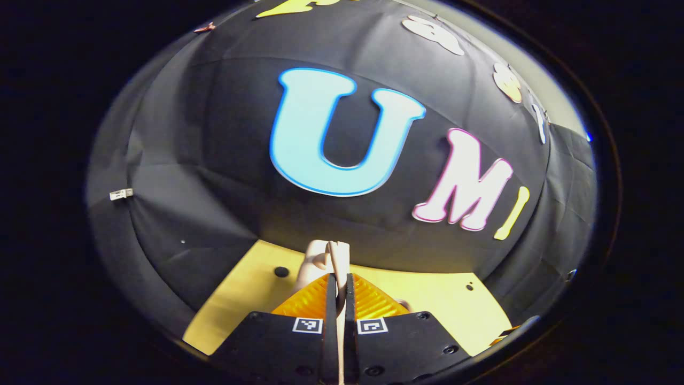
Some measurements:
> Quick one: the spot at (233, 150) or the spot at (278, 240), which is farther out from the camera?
spot at (278, 240)
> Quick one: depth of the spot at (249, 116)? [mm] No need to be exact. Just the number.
312
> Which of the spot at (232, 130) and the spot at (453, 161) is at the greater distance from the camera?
spot at (453, 161)
